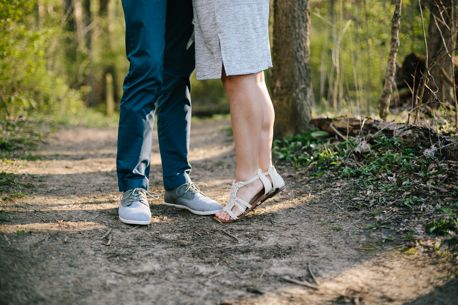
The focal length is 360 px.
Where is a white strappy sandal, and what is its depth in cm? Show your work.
Position in the image: (257, 198)
Edge pixels: (216, 220), (279, 175)
Span in the image = √((279 − 216)² + (220 − 175)²) = 77 px
Real span ≈ 23.6 cm
Depth = focal length × real span / span in the image = 360 × 23.6 / 77 = 110.3 cm
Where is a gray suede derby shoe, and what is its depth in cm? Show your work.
Position in the image: (191, 199)
Edge pixels: (165, 191), (222, 209)
Span in the image = √((222 − 165)² + (209 − 191)²) = 60 px
Real span ≈ 19.4 cm
Depth = focal length × real span / span in the image = 360 × 19.4 / 60 = 116.4 cm
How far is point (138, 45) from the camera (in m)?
1.022
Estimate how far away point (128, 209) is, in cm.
104.9
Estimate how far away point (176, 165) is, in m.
1.200
